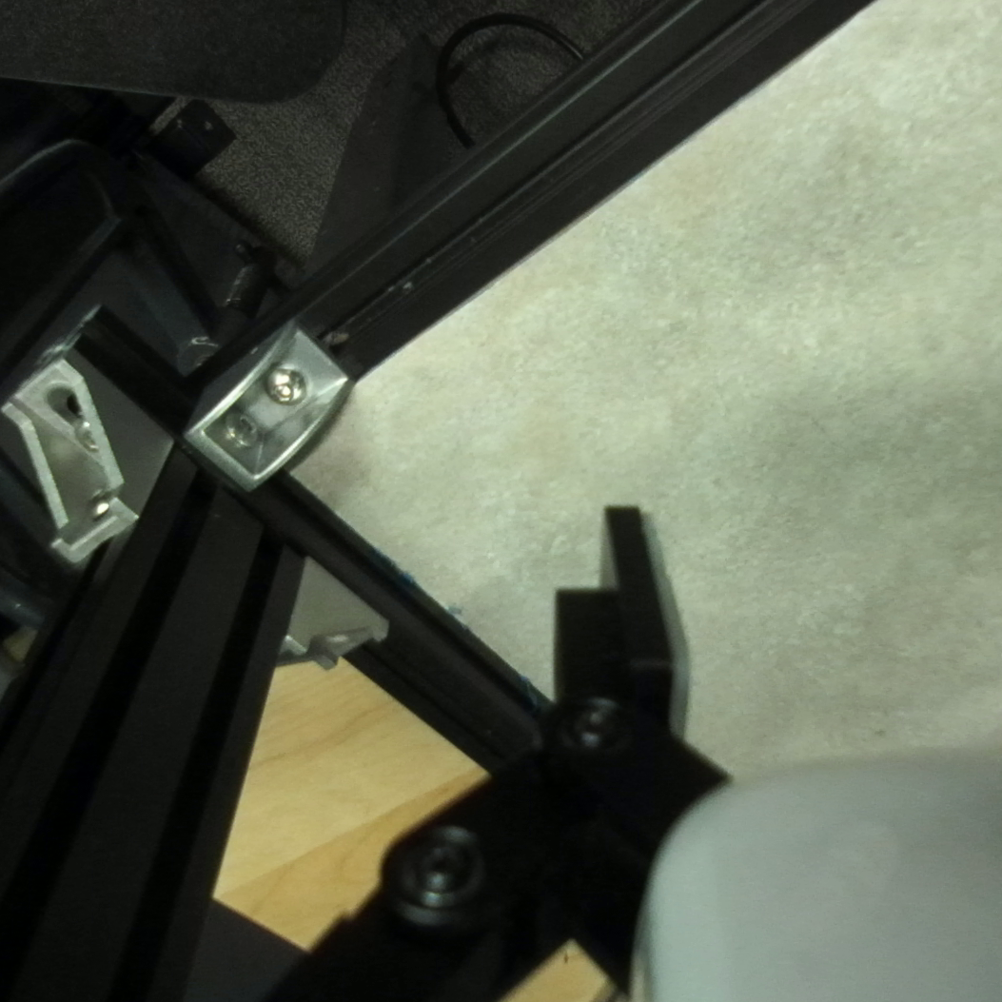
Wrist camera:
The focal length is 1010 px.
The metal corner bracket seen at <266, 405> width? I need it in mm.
20

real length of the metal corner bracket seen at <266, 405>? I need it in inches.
1.4

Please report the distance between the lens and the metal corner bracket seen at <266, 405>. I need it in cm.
22.6

